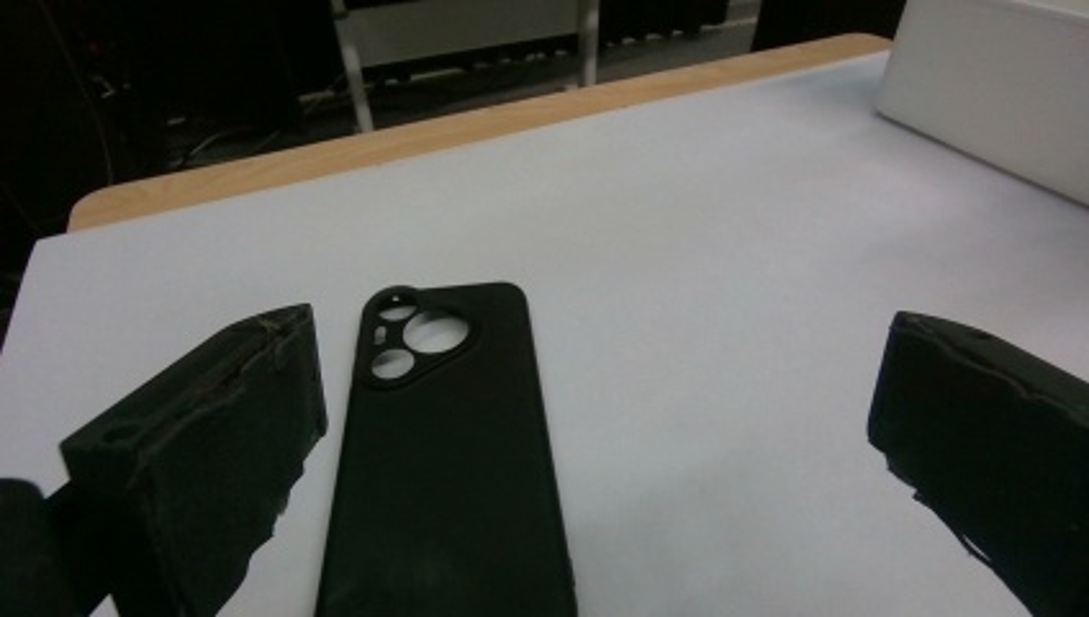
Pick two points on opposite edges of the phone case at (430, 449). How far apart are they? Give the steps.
Physical size ≈ 7.6 cm
Endpoints: (342, 449), (548, 449)
Size in pixels = 548 - 342 = 206 px
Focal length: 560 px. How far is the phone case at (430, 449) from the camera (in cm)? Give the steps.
Depth = focal length · physical size / size in pixels = 560 · 7.6 / 206 = 20.7 cm
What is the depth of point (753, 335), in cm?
26.0
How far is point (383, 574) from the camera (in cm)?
17.1
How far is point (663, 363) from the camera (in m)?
0.25
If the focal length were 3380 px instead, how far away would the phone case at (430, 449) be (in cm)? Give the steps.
Depth = focal length · physical size / size in pixels = 3380 · 7.6 / 206 = 124.7 cm
